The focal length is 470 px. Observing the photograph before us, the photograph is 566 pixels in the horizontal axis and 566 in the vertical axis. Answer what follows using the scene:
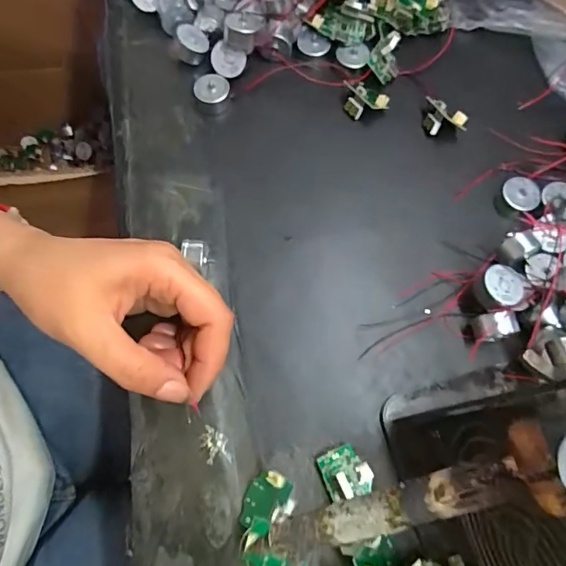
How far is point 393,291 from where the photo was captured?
0.286 meters

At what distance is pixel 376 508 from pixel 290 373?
0.395 feet

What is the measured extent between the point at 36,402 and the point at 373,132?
0.337 metres

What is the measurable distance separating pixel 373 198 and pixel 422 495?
206mm

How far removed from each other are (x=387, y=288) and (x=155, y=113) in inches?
7.63

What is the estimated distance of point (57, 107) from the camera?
672 mm

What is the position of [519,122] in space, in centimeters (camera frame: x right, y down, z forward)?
(16.0, -10.9, 31.6)

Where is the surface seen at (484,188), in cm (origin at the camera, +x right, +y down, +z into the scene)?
(13.2, -6.2, 30.5)

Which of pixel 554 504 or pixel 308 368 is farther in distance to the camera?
pixel 308 368

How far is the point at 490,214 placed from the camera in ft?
0.983

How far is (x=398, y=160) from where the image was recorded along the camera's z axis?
31.6 cm

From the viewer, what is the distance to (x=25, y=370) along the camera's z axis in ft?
1.252

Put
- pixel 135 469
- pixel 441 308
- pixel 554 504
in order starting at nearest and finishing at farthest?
pixel 554 504 → pixel 135 469 → pixel 441 308

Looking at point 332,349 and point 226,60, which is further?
point 226,60

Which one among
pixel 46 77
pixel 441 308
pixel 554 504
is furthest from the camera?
pixel 46 77

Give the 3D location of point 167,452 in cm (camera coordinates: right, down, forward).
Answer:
(-6.2, 9.1, 25.0)

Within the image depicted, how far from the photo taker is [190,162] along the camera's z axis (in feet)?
1.000

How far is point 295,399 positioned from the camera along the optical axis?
259mm

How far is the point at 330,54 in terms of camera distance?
330mm

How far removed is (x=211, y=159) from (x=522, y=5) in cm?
24.8

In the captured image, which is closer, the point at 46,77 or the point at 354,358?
the point at 354,358

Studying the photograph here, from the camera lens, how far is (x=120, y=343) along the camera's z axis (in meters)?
0.207
